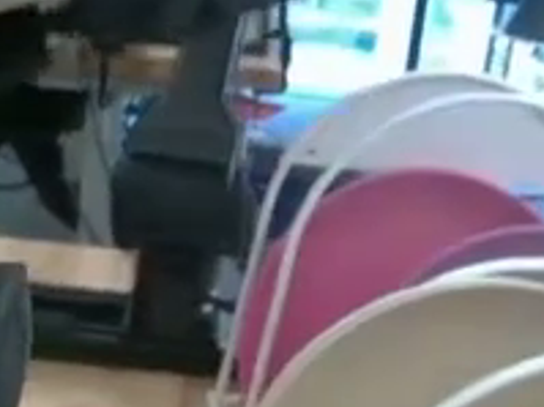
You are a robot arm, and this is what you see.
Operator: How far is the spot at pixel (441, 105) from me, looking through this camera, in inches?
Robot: Around 17.5 inches.
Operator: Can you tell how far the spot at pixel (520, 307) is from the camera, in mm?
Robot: It's about 328 millimeters away.
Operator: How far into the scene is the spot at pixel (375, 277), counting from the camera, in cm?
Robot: Approximately 45.7 centimeters.
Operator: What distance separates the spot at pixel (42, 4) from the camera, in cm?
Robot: 30.0 centimeters.
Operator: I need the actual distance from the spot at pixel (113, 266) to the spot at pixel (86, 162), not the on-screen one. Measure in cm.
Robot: It comes to 129.3 centimeters.
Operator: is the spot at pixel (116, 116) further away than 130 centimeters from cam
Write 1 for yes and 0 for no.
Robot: 1
